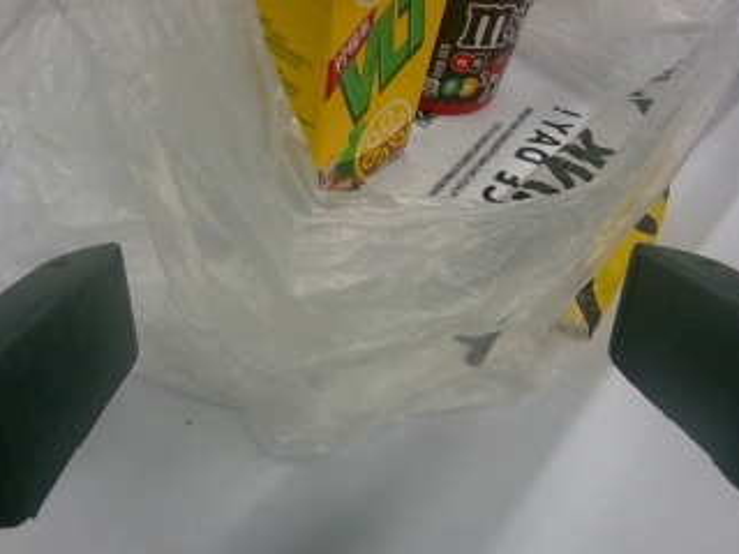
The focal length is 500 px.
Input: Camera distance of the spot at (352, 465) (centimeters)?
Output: Along the camera's viewing axis, the spot at (352, 465) is 14.2 cm out.
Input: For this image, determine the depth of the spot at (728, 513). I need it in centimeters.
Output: Along the camera's viewing axis, the spot at (728, 513) is 15.3 cm out.
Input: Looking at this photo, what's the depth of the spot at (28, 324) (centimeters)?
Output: Seen from the camera, the spot at (28, 324) lies at a depth of 6.1 cm.
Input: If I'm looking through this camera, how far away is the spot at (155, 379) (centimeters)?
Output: The camera sees the spot at (155, 379) at a depth of 14.6 cm.
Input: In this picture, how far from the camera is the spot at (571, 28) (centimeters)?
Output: As far as I can tell, the spot at (571, 28) is 31.2 cm from the camera.
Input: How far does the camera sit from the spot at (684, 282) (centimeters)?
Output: Along the camera's viewing axis, the spot at (684, 282) is 7.0 cm out.
